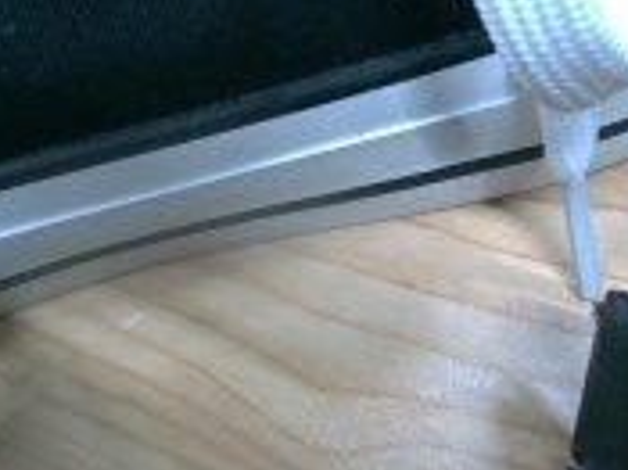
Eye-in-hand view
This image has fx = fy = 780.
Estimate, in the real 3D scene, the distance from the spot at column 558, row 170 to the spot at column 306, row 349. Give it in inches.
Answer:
~1.6 in.
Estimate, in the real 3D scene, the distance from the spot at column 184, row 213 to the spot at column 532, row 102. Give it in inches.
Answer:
~1.9 in.
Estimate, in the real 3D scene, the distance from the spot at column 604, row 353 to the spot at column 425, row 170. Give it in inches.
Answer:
~1.4 in.
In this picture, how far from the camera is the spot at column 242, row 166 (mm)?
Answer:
~96 mm.
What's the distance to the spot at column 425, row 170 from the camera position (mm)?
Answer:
~111 mm.
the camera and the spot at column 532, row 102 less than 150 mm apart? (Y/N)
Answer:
Y.
